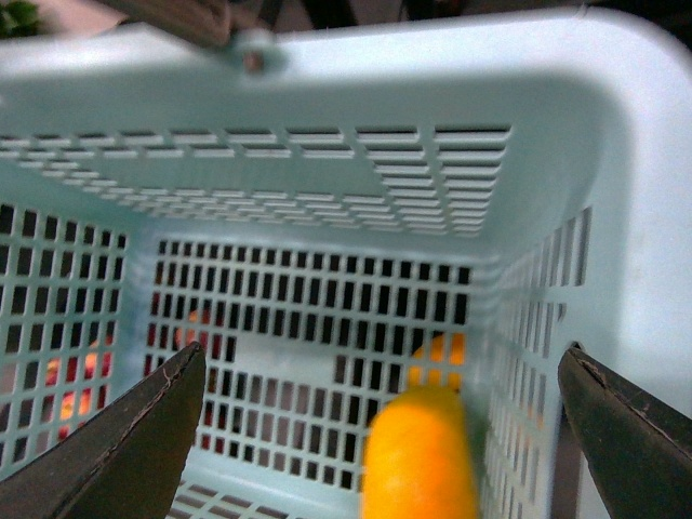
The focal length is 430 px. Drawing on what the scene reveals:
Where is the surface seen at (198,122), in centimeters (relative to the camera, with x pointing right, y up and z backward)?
(-6.2, 5.9, -17.9)

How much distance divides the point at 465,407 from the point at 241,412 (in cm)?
18.1

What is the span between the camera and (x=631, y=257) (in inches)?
4.27

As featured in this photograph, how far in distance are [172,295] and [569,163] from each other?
0.334 meters

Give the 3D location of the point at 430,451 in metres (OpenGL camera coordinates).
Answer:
(0.047, -0.103, -0.237)

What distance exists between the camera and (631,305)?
4.22 inches

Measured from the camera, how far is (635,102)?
114mm

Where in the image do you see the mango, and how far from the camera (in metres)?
[418, 454], 0.236 metres

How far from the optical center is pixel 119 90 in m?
0.166

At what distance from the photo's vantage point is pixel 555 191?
16.4cm

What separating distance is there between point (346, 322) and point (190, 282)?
0.145m

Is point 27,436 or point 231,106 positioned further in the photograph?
point 27,436

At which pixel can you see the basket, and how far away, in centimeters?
(324,161), 19.6 centimeters

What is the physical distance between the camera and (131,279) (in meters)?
0.379

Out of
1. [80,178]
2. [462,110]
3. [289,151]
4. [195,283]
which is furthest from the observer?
[195,283]

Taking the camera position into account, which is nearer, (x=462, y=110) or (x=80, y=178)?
(x=462, y=110)

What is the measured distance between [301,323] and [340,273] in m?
0.051

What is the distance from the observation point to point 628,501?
79 mm

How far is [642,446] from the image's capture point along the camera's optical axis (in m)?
0.075
